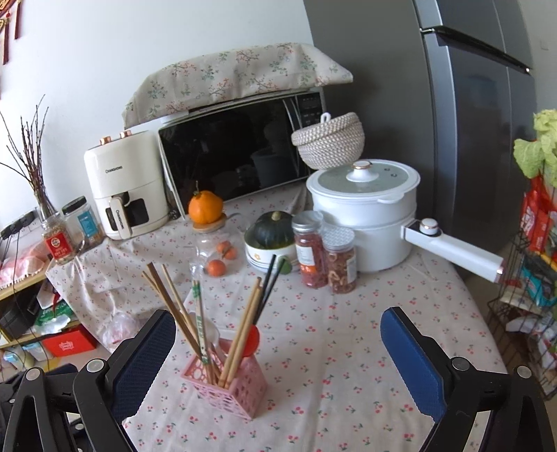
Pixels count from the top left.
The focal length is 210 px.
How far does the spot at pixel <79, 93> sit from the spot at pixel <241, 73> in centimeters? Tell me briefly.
It comes to 65.8 centimeters.
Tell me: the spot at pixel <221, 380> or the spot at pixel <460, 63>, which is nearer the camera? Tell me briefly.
The spot at pixel <221, 380> is nearer.
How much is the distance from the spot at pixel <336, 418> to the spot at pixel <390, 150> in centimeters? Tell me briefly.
Around 72.9 centimeters.
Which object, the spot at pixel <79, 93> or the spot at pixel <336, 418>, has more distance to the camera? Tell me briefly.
Farther: the spot at pixel <79, 93>
